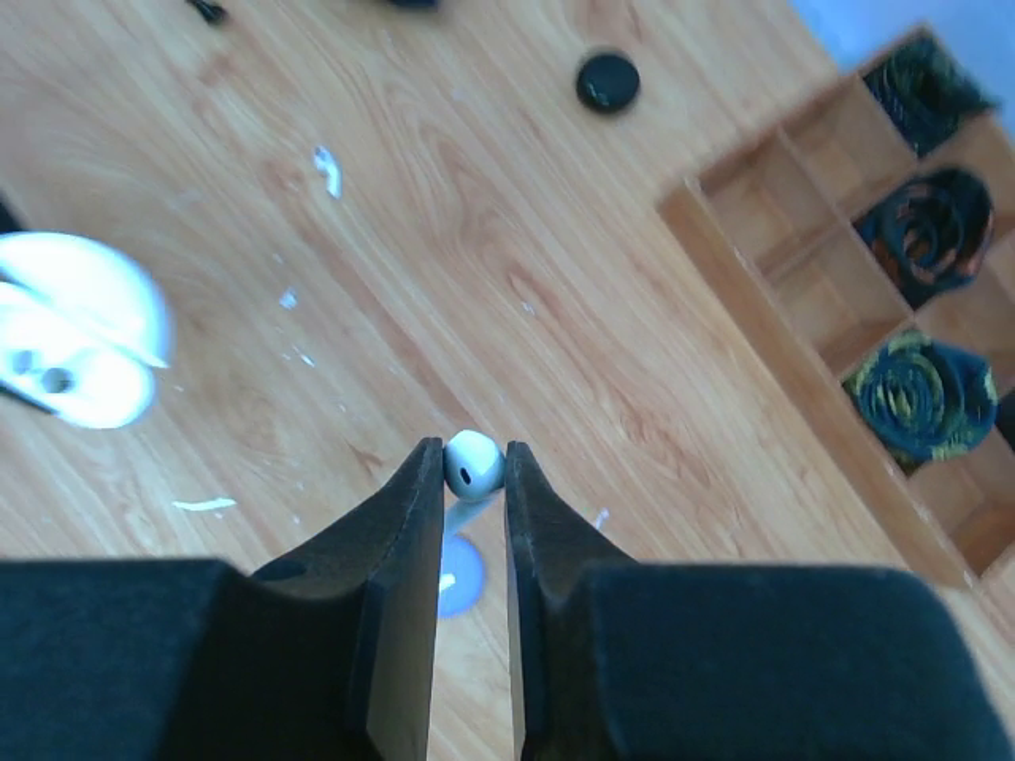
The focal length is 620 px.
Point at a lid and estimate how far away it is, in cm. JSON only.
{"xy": [92, 284], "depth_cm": 14.2}
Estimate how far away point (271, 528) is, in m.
0.377
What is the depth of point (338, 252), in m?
0.411
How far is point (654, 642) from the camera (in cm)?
3.1
